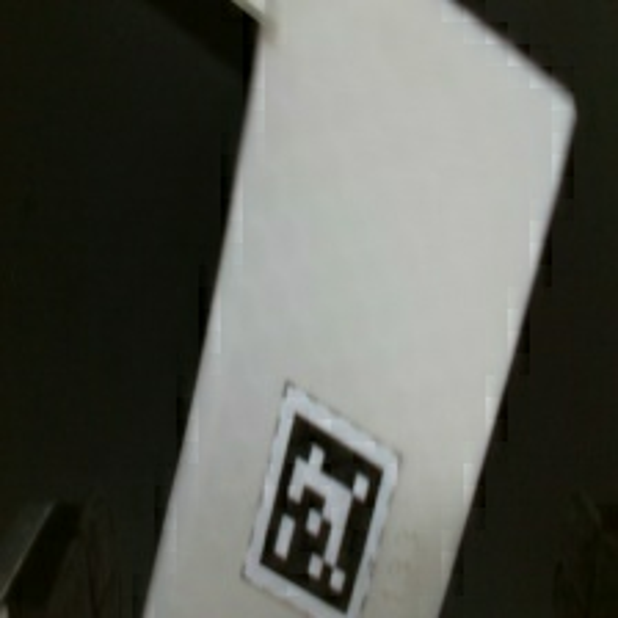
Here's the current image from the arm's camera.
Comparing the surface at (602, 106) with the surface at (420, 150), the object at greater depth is the surface at (602, 106).
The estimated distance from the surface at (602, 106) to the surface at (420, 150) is 232 millimetres.
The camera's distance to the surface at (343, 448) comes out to 88 millimetres.
